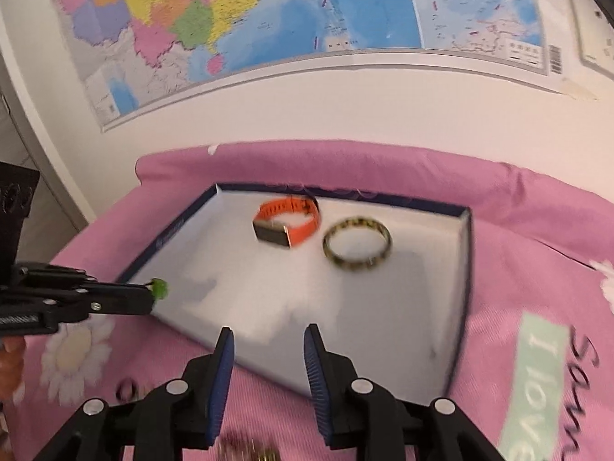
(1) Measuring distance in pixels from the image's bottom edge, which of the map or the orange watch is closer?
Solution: The orange watch.
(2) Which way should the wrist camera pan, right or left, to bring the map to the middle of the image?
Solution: Left.
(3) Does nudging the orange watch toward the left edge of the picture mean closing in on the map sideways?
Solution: Yes.
